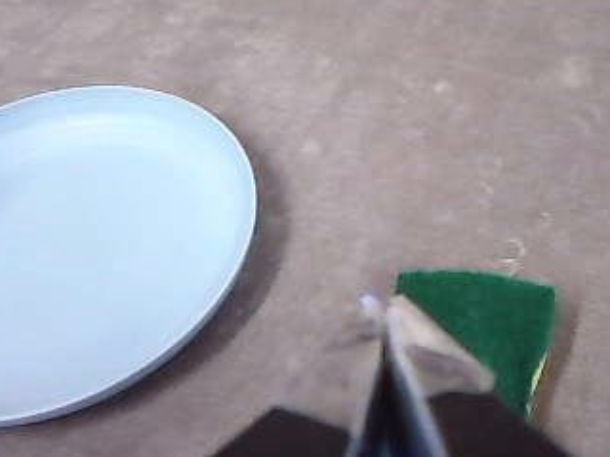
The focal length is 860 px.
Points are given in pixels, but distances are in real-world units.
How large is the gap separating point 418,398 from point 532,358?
0.847 feet

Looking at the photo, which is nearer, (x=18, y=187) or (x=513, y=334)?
(x=513, y=334)

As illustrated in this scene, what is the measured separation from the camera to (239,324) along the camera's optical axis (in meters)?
0.405

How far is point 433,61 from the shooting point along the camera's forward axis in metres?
0.500

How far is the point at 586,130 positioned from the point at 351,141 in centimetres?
12.7

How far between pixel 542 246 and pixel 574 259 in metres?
0.017

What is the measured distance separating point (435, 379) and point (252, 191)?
32.6cm

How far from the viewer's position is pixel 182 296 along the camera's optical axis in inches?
16.26

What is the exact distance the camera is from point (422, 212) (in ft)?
1.410

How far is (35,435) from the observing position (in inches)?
15.23

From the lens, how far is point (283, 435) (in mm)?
92

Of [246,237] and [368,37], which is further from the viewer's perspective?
[368,37]

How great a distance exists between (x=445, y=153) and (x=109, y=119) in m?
0.187

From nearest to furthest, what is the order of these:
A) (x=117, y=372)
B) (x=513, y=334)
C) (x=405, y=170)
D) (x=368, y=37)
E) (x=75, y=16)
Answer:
(x=513, y=334) < (x=117, y=372) < (x=405, y=170) < (x=368, y=37) < (x=75, y=16)

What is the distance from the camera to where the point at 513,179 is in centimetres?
43.4

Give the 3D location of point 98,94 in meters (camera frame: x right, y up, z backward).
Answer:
(-0.114, 0.075, -0.487)

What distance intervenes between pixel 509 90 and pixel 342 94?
0.097 meters

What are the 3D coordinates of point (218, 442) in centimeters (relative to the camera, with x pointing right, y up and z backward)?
(-3.5, -8.9, -37.1)

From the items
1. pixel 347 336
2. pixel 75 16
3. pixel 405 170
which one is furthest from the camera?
pixel 75 16

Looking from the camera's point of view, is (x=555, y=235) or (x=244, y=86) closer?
(x=555, y=235)

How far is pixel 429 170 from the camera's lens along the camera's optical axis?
1.466ft

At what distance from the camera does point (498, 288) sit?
1.156 feet

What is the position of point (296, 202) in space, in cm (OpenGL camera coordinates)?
(-0.4, 1.3, -44.7)
